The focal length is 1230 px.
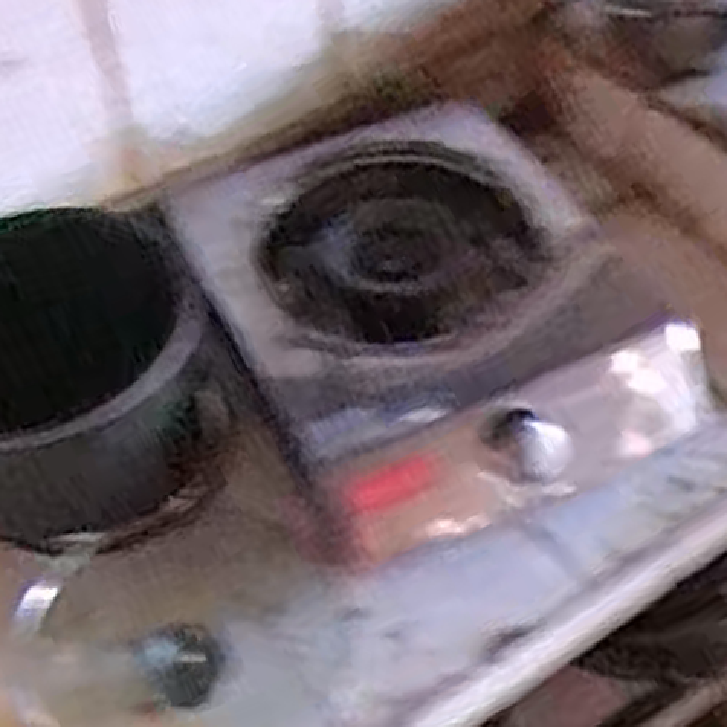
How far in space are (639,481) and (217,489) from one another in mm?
305

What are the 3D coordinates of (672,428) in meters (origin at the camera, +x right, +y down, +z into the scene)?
(0.227, 0.047, 0.909)

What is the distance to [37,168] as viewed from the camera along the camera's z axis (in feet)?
3.026

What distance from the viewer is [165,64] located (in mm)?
946

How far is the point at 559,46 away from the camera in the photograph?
1.109 metres

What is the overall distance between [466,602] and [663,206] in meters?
0.430

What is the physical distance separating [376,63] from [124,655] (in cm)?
52.3

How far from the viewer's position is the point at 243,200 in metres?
0.986

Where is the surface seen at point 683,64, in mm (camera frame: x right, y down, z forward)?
(277, -258, 1057)

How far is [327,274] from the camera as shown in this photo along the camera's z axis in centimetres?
95.5

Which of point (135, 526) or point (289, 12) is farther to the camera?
point (289, 12)

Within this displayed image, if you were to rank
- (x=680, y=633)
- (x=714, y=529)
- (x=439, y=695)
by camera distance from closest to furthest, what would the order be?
(x=439, y=695), (x=714, y=529), (x=680, y=633)

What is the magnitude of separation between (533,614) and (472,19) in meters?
0.506

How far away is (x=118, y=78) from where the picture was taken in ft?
3.047

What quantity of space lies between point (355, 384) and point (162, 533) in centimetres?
17.4

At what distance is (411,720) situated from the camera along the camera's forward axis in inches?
31.80

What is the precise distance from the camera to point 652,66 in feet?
3.481

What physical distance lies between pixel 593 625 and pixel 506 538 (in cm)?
8.4

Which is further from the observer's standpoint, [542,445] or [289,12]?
[289,12]

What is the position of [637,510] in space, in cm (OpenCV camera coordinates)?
(19.7, 10.5, 89.0)

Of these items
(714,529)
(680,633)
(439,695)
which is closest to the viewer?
(439,695)

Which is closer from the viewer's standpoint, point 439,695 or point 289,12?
point 439,695

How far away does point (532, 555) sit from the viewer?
2.837ft
